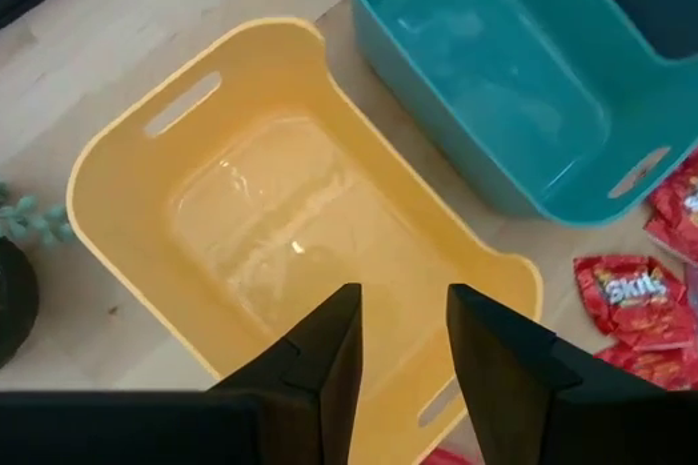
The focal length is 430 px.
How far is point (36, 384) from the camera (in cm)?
24.9
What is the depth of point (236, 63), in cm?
21.5
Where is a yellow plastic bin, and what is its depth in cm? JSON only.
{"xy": [123, 165], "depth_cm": 20.7}
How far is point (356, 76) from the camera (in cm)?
29.1
